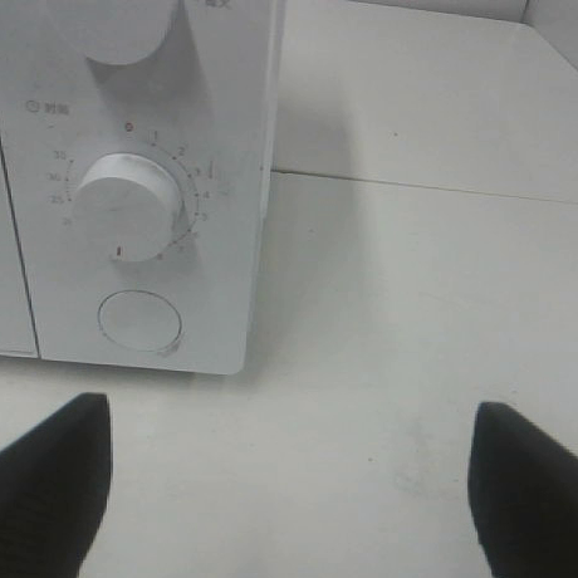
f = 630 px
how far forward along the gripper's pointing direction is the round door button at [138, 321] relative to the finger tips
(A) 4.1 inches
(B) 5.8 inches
(B)
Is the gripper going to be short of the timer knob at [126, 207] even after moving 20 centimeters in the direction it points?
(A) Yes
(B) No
(B)
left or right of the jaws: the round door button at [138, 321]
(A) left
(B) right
(A)
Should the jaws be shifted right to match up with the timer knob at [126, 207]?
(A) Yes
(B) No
(B)
